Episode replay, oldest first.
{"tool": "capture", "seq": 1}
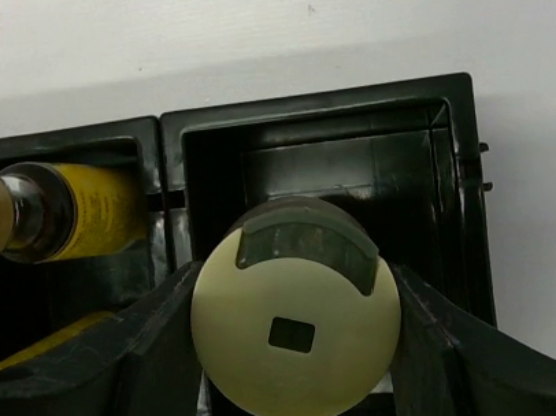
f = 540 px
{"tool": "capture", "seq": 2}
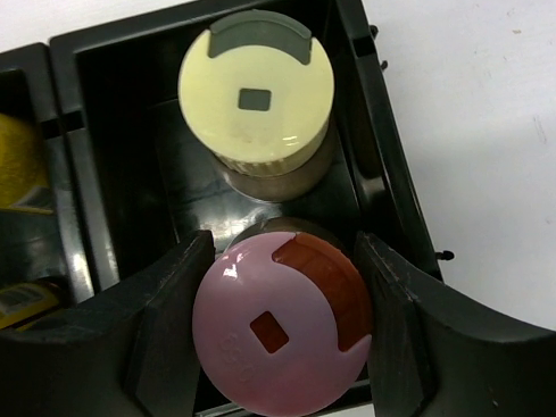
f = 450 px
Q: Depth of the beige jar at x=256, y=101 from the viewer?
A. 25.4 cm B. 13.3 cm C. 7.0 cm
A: B. 13.3 cm
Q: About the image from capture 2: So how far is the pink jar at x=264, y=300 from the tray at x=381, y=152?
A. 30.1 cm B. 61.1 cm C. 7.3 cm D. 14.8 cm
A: C. 7.3 cm
